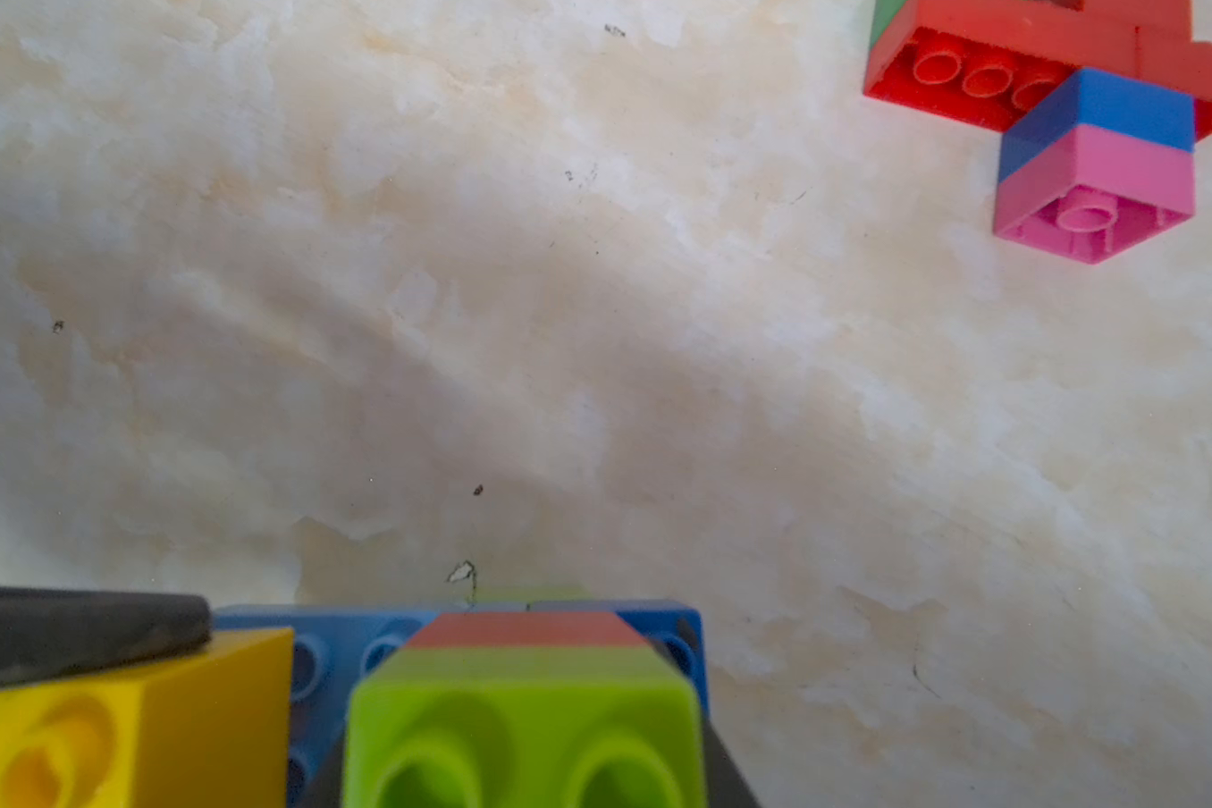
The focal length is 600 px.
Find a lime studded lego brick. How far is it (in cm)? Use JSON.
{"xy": [522, 758], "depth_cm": 5.1}
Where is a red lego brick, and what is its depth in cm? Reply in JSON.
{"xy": [974, 51], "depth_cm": 18.5}
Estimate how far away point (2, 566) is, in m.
0.166
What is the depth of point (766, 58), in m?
0.214
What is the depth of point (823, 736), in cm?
15.4
